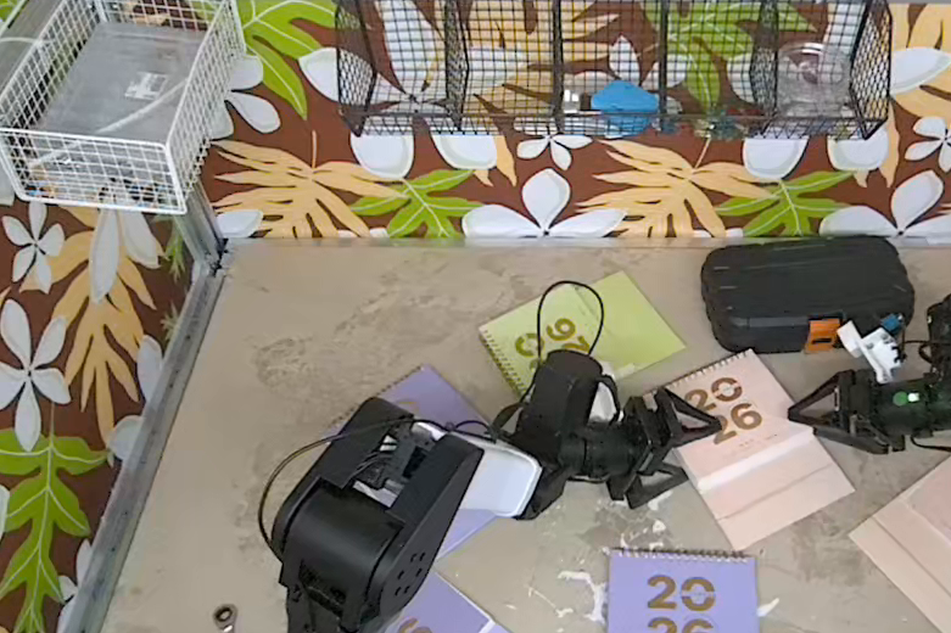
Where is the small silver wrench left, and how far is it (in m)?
(225, 615), 0.902 m
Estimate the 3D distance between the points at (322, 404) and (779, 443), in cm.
54.0
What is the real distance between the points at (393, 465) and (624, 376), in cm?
48.4
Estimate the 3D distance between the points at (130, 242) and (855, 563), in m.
0.918
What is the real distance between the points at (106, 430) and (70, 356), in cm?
10.9
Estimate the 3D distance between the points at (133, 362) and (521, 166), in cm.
54.1
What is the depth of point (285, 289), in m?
1.194
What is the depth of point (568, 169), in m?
1.188
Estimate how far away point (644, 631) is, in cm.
88.1
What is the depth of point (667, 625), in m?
0.883
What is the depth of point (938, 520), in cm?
96.2
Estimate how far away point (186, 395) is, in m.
1.079
